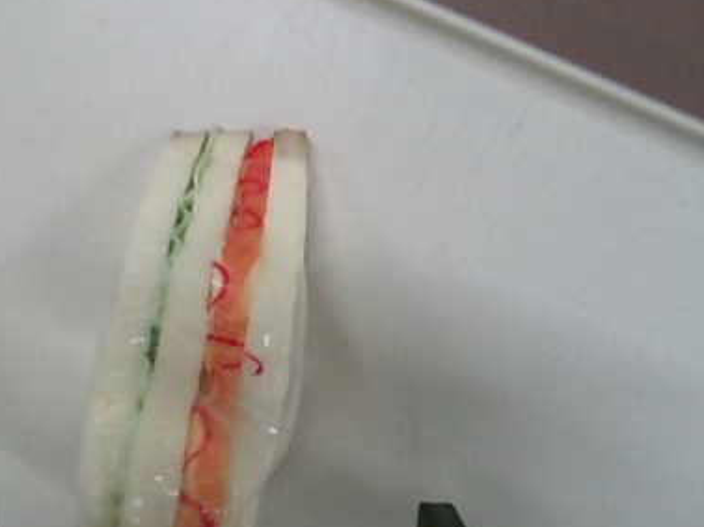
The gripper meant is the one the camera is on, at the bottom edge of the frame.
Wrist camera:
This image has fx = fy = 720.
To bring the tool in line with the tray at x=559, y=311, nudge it right.
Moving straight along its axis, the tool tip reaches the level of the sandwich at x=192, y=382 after 1.0 inches.
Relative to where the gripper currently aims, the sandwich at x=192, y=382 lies 0.2 inches to the left and 0.9 inches up.
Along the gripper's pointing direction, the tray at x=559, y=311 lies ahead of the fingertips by 3.4 inches.
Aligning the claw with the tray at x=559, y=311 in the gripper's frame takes 4.4 inches to the right and 1.1 inches up.
